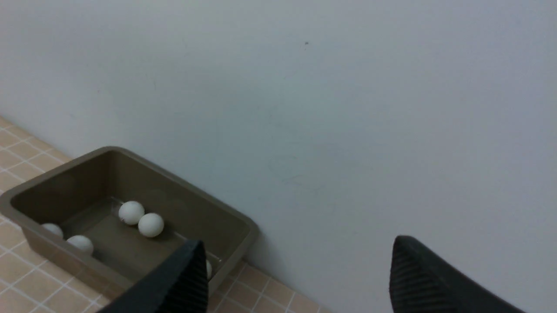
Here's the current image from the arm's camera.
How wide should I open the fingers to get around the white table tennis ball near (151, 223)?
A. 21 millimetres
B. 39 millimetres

B

